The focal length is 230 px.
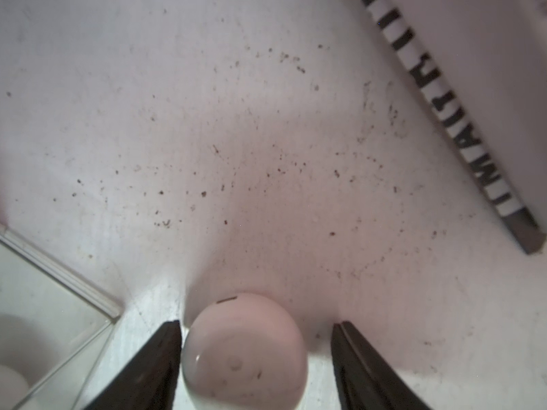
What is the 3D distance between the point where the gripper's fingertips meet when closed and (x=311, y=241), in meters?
0.041

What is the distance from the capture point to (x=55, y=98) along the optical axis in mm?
94

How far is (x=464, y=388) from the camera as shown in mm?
103

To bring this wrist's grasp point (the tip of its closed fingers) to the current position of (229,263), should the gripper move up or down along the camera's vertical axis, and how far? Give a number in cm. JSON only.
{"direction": "up", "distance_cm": 2.6}

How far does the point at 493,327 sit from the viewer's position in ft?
0.327

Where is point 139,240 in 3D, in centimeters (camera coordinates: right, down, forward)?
(-6.1, 1.5, 10.1)

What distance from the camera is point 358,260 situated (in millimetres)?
99

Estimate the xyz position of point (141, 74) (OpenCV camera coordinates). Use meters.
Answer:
(-0.055, -0.051, 0.093)

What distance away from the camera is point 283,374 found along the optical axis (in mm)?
82

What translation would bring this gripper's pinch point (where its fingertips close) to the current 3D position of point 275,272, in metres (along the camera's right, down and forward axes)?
(0.005, -0.023, 0.006)

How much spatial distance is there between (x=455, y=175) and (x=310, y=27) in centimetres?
7.8

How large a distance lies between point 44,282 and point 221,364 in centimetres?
9.6

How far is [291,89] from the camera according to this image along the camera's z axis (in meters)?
0.092

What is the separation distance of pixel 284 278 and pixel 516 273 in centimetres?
9.2

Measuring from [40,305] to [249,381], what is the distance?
108 millimetres

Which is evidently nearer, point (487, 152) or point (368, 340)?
point (487, 152)

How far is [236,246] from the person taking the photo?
10.0cm

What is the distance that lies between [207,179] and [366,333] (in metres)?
0.093

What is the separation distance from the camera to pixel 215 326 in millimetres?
83

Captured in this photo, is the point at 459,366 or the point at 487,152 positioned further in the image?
the point at 459,366

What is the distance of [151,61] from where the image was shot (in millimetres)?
92

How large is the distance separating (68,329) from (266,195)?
0.376 ft

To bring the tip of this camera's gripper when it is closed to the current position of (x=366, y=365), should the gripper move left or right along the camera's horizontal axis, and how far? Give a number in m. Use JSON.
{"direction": "right", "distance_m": 0.032}

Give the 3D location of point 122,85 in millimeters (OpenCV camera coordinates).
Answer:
(-64, -47, 93)
